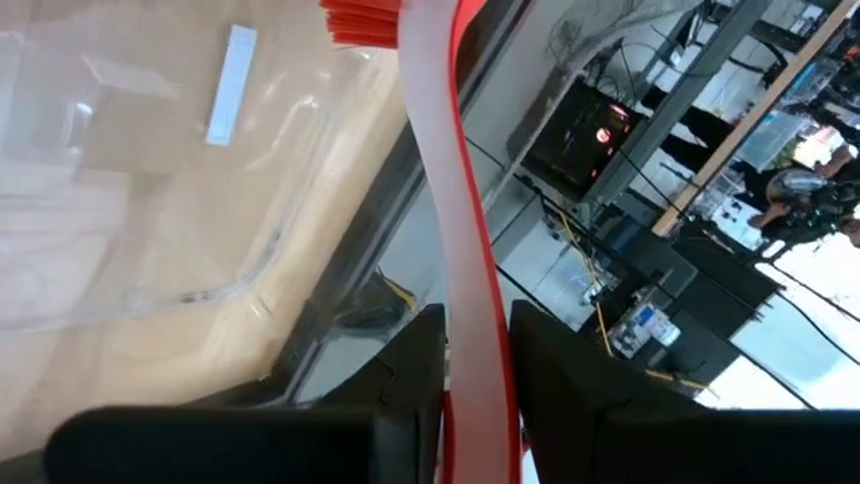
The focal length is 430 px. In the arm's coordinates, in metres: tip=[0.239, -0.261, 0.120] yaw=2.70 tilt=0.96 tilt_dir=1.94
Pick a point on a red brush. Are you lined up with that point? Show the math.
Red brush: at (437, 162)
Spot straight below the gripper: (220, 101)
Gap right in the image: about 0.011 m
Gap up in the image: about 0.030 m (as if seen from straight overhead; perspective puts the point's pixel below the landing spot)
Image right, in the arm's axes = (cos(yaw), sin(yaw)) = (cos(2.70), sin(2.70)) = (-0.904, 0.427)
Image up, in the arm's axes = (-sin(yaw), cos(yaw)) = (-0.427, -0.904)
Move = gap right * image right + gap up * image up = 0.011 * (-0.904, 0.427) + 0.030 * (-0.427, -0.904) = (-0.023, -0.022) m
Target = tip + move = (0.239, -0.261) + (-0.023, -0.022) = (0.216, -0.283) m
Distance to move = sqrt((-0.023)^2 + (-0.022)^2) = 0.032 m
Lined up (within 0.02 m)? 0.032 >= 0.02, so no
